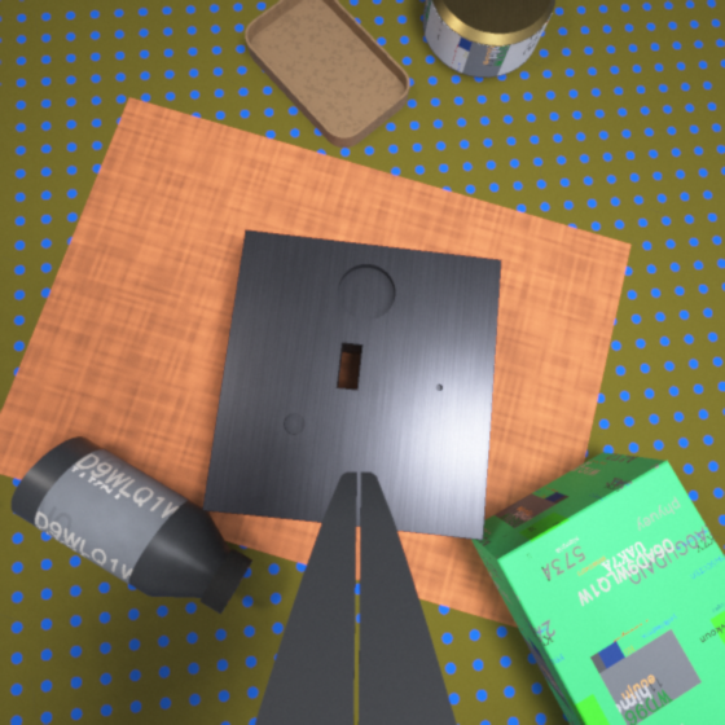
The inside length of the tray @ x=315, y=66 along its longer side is 4 inches.
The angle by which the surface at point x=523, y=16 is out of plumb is 90°.
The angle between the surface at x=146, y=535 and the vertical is 70°.
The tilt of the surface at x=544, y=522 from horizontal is 90°.
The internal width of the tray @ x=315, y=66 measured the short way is 3 inches.
